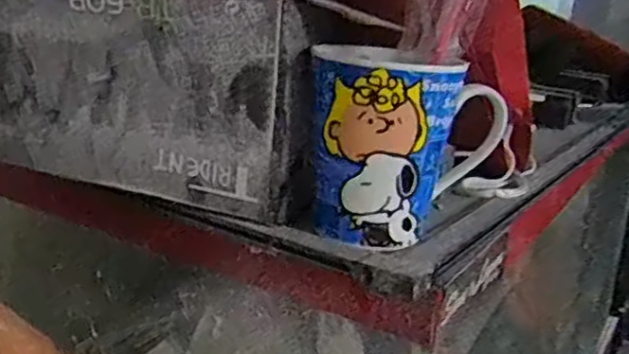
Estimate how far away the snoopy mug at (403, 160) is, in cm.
38.6
